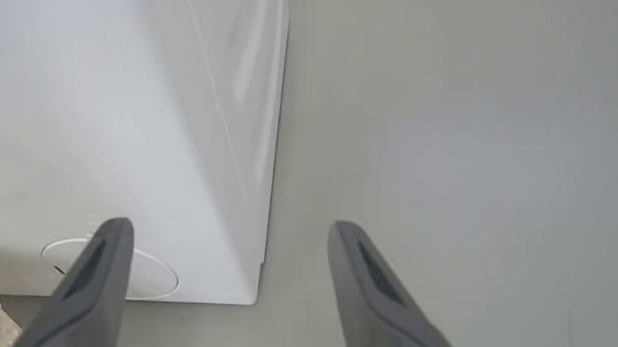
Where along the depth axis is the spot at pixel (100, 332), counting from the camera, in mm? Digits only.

73

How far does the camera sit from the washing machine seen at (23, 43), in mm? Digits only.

188

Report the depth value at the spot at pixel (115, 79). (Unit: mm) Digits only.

205

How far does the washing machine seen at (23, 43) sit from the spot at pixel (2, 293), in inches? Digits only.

13.6

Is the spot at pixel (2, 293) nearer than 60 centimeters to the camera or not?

Yes.

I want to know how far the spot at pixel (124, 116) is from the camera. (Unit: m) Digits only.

0.224

